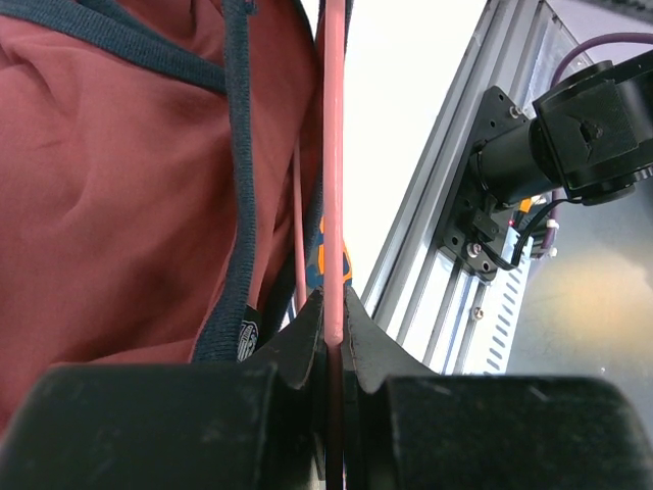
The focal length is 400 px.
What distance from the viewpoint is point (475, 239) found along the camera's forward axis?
1.119ft

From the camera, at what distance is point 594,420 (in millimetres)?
31

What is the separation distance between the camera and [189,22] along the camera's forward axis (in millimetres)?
200

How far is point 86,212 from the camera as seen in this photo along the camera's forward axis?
0.14m

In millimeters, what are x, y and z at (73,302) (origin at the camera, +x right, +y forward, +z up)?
(-90, 138, -20)

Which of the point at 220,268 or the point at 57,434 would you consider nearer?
the point at 57,434

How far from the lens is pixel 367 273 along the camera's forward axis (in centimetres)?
29.2

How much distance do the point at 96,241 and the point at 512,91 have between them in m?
0.44

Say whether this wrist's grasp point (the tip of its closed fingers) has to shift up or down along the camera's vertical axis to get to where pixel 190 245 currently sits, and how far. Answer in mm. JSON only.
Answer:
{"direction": "up", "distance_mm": 19}

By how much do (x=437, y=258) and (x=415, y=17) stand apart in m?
0.23

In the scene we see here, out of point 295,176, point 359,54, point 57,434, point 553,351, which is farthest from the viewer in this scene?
point 553,351

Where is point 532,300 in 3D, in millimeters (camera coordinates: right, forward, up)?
(193, 381, -53)

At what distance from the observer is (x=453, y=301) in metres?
0.33

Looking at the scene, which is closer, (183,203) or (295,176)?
(183,203)

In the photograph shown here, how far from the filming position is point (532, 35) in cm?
48.5

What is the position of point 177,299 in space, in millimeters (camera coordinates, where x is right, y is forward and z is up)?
(-61, 158, -21)

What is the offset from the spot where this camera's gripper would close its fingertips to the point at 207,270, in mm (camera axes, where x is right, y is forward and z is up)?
(-52, 15, 9)

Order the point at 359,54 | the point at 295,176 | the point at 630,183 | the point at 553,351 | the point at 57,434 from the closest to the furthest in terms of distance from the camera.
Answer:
the point at 57,434 → the point at 295,176 → the point at 630,183 → the point at 359,54 → the point at 553,351

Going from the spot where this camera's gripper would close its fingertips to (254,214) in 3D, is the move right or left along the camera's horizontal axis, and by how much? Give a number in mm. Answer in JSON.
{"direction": "left", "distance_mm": 30}

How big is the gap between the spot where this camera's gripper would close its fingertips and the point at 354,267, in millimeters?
137

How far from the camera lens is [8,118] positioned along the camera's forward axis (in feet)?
0.47

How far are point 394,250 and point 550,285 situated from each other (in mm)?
200

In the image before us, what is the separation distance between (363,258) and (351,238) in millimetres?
17

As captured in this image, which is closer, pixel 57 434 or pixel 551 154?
pixel 57 434

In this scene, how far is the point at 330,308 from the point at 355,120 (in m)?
0.24

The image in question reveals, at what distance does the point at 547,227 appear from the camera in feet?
1.35
